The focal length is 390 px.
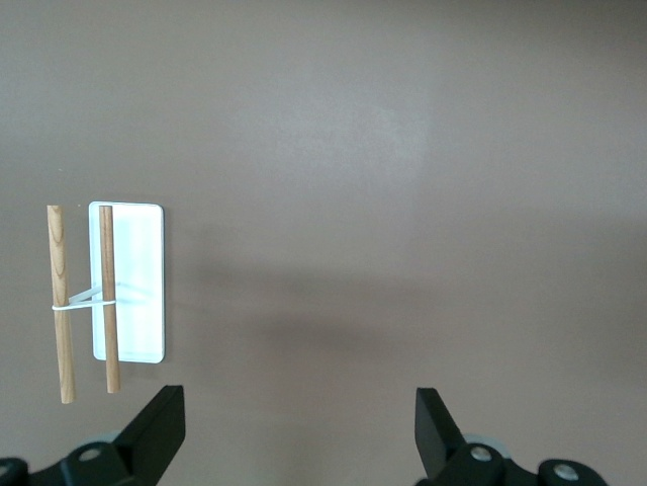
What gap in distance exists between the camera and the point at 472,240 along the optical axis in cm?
55.9

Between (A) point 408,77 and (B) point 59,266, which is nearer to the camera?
(B) point 59,266

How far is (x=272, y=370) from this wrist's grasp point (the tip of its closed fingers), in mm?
459

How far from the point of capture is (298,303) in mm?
581

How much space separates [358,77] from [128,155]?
337 millimetres

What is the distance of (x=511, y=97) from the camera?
52.5 cm

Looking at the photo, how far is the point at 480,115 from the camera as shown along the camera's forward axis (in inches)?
20.86

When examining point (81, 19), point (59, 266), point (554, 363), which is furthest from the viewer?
point (554, 363)

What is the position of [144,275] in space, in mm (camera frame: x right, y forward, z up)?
(-267, 570, -42)

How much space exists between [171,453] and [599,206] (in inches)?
24.20

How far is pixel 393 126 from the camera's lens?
0.53 meters

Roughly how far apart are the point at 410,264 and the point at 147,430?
483mm

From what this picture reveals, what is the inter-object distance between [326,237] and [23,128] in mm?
452

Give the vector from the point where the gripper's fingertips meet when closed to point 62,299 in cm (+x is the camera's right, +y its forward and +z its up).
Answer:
(-28.1, 26.4, 0.5)

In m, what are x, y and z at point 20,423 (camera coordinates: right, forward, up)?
(-0.494, 0.629, -0.284)

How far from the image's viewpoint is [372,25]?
51.3 cm

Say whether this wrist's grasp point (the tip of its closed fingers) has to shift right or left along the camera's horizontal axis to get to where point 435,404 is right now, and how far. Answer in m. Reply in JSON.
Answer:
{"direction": "right", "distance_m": 0.047}

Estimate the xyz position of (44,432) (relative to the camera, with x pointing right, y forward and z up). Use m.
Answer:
(-0.457, 0.630, -0.300)

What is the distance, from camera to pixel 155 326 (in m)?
0.58

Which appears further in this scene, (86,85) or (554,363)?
(554,363)

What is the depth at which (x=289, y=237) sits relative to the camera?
22.20 inches

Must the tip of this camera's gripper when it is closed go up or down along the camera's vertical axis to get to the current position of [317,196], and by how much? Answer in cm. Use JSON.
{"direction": "up", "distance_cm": 13.3}

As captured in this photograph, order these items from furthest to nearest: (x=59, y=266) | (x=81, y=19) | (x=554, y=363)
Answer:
(x=554, y=363) → (x=81, y=19) → (x=59, y=266)

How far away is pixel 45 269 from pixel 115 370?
0.21 m

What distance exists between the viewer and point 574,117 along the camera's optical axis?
0.53m

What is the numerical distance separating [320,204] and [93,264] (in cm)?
34.6

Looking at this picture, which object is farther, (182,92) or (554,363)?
(554,363)
